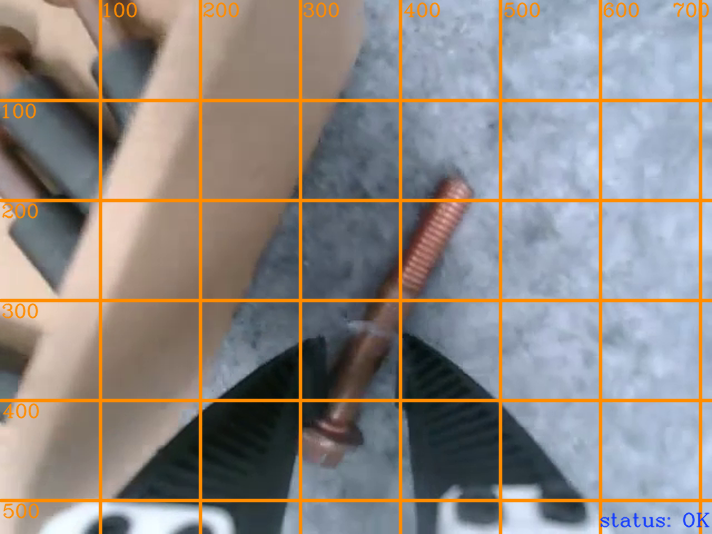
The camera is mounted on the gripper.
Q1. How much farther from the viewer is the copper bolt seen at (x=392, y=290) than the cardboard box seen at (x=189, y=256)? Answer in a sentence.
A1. Along the optical axis, the copper bolt seen at (x=392, y=290) is offset behind the cardboard box seen at (x=189, y=256) by 3.5 cm.

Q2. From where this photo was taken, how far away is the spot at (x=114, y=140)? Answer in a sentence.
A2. The distance from the camera to the spot at (x=114, y=140) is 12.7 cm.

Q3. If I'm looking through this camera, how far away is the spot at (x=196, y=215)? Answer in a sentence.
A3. The estimated depth of the spot at (x=196, y=215) from the camera is 7.7 cm.

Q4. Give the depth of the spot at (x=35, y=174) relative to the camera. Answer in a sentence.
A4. The distance from the camera to the spot at (x=35, y=174) comes out to 12.7 cm.

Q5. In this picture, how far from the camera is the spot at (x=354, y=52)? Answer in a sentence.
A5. The spot at (x=354, y=52) sits 11.4 cm from the camera.

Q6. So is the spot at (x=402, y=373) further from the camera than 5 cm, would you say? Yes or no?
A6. yes

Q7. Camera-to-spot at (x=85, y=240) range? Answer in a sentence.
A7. The camera sees the spot at (x=85, y=240) at a depth of 6.4 cm.

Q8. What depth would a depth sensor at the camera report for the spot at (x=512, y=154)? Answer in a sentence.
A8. Relative to the camera, the spot at (x=512, y=154) sits at a depth of 12.0 cm.

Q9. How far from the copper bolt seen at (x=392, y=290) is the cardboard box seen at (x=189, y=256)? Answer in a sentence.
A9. A string stretched from the cardboard box seen at (x=189, y=256) to the copper bolt seen at (x=392, y=290) would measure 5.1 cm.

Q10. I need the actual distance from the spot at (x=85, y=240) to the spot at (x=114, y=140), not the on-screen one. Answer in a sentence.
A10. From the spot at (x=85, y=240) to the spot at (x=114, y=140) it is 7.4 cm.

